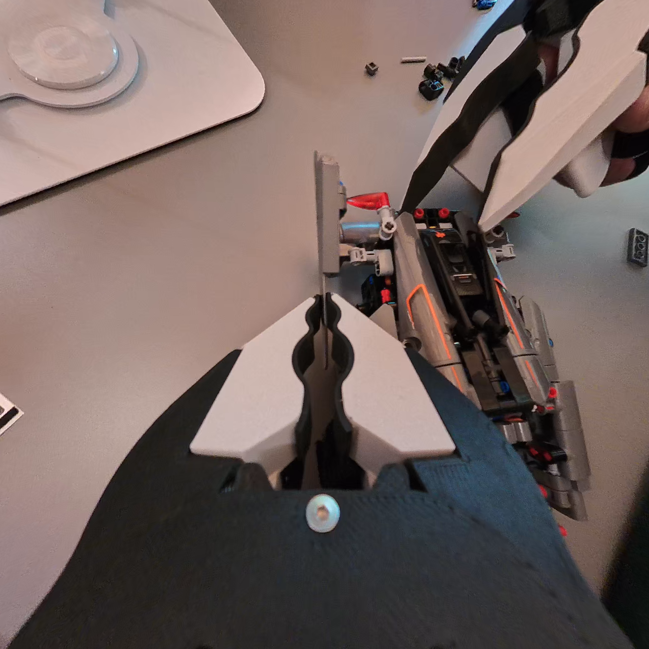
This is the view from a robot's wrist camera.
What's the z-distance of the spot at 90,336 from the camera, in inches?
6.2 in or so.
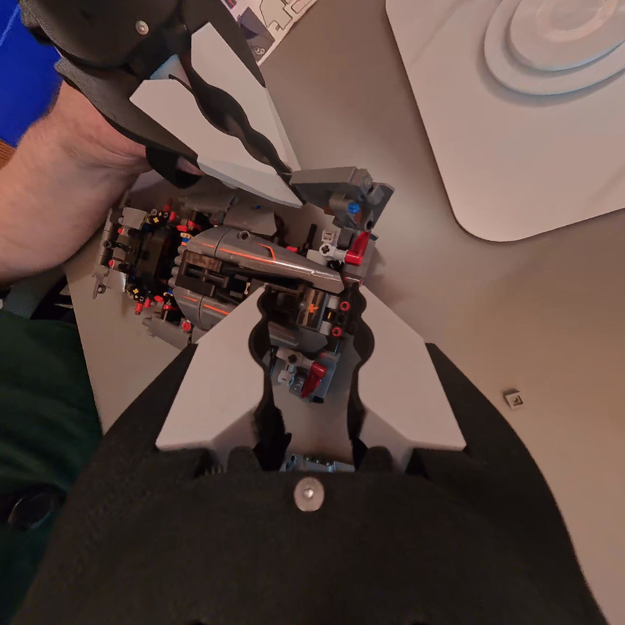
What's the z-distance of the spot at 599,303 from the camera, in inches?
5.6 in or so.
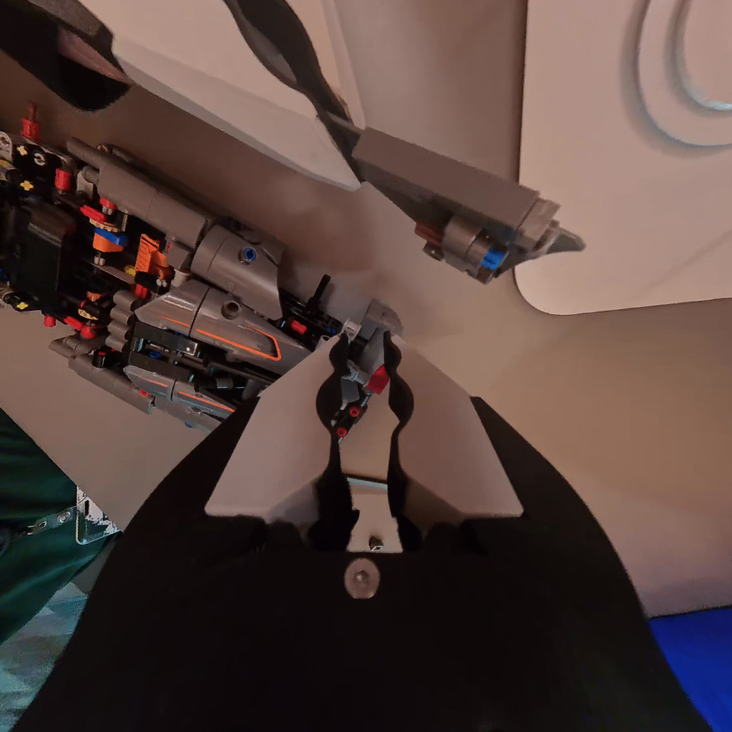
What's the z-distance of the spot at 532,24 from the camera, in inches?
5.1 in or so.
